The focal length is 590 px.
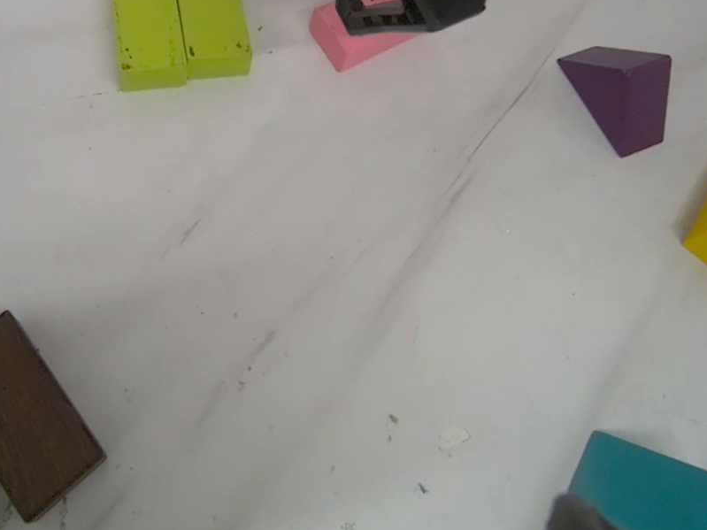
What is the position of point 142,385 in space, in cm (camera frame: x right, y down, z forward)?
(-8.0, 4.2, 21.9)

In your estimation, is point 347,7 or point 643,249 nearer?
point 347,7

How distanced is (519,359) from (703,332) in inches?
3.52

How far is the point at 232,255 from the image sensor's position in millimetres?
244

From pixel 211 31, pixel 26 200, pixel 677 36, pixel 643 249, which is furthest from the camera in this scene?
pixel 677 36

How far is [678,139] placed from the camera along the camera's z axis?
0.33 m

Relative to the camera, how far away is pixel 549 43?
329 millimetres

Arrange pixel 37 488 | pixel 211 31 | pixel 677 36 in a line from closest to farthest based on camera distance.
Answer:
pixel 37 488 → pixel 211 31 → pixel 677 36

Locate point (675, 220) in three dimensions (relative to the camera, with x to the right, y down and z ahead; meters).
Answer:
(0.149, -0.022, 0.312)

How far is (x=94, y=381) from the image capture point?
0.21 meters

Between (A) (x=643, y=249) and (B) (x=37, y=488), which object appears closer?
(B) (x=37, y=488)

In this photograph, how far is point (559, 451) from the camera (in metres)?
0.26

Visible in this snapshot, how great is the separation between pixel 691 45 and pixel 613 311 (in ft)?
0.55

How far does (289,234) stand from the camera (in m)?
0.25

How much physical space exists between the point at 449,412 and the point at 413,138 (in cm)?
11.6

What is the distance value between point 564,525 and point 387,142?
0.666 feet

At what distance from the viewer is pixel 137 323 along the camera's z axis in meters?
0.23

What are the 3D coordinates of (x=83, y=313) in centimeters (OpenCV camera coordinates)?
(-10.5, 1.7, 21.9)

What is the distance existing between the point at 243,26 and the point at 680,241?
0.23 metres

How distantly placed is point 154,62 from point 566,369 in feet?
0.70

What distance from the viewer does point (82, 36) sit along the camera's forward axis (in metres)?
0.25

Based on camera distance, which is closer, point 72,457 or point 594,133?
point 72,457

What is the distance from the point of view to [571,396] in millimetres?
268
